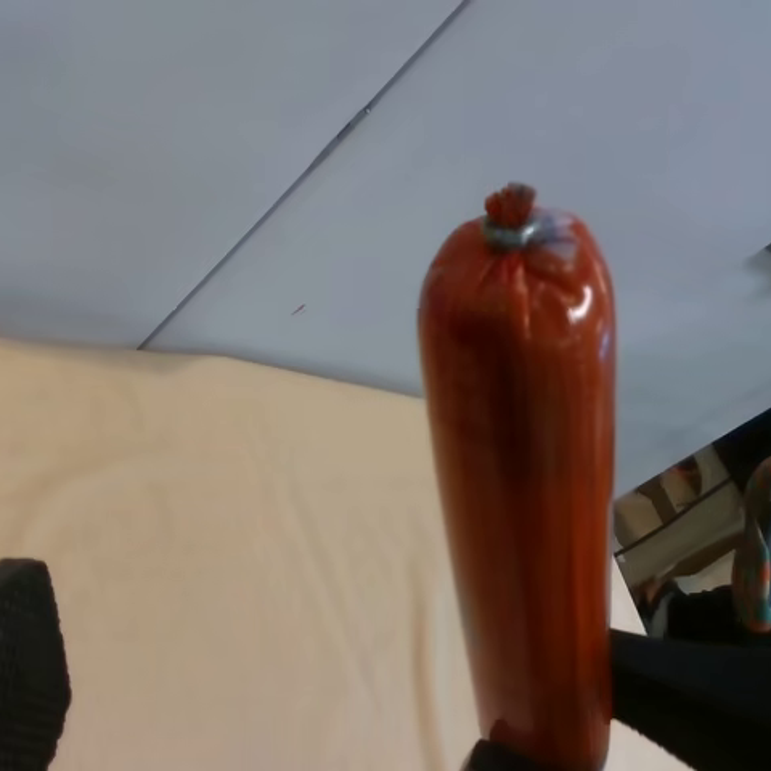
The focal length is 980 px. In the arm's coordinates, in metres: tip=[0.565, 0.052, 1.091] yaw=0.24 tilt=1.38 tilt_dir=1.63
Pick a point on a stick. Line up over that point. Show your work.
Stick: at (522, 481)
Where the gripper would land: below the image
Offset right in the image ≈ 0.008 m
Offset up in the image ≈ 0.025 m
Image right, in the arm's axes = (cos(yaw), sin(yaw)) = (cos(0.24), sin(0.24)) = (0.971, 0.238)
Image up, in the arm's axes = (-sin(yaw), cos(yaw)) = (-0.238, 0.971)
Move = offset right * image right + offset up * image up = 0.008 * (0.971, 0.238) + 0.025 * (-0.238, 0.971) = (0.002, 0.026) m
New position = tip + move = (0.565, 0.052) + (0.002, 0.026) = (0.567, 0.078) m
Distance to move = sqrt(0.002^2 + 0.026^2) = 0.026 m
Lined up before the move (within 0.02 m)? 0.026 >= 0.02, so no
